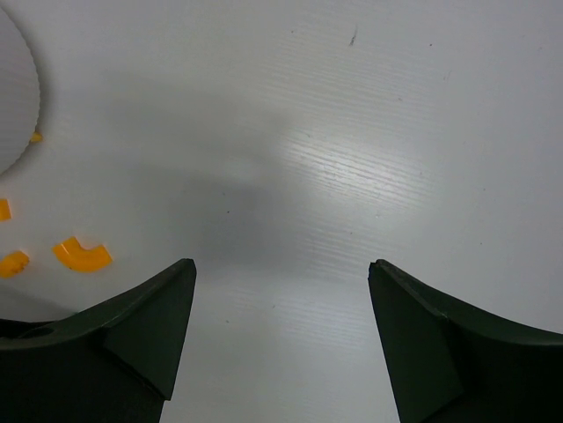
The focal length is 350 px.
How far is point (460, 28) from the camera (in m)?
0.260
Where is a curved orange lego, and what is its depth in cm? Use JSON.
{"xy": [79, 259], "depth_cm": 27.2}
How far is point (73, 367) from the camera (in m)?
0.064
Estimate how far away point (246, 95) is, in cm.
26.1
